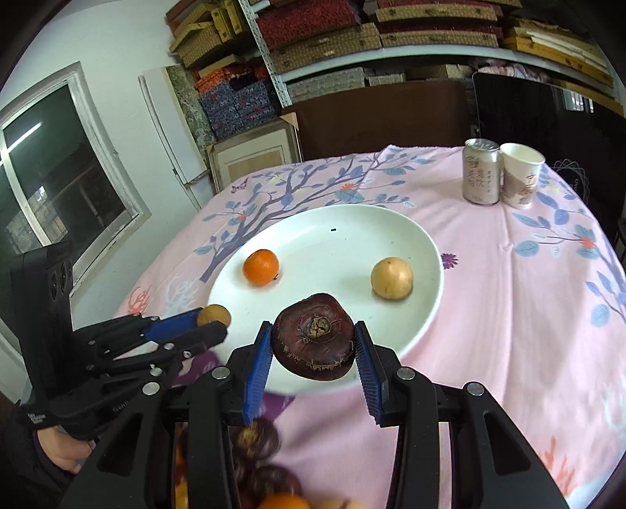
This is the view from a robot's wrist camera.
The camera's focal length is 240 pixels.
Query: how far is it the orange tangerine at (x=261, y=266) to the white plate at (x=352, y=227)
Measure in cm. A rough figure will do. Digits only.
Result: 13
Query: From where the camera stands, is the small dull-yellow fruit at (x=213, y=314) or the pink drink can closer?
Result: small dull-yellow fruit
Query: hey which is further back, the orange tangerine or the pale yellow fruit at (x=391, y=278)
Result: orange tangerine
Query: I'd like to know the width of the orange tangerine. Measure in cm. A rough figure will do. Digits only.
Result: 5
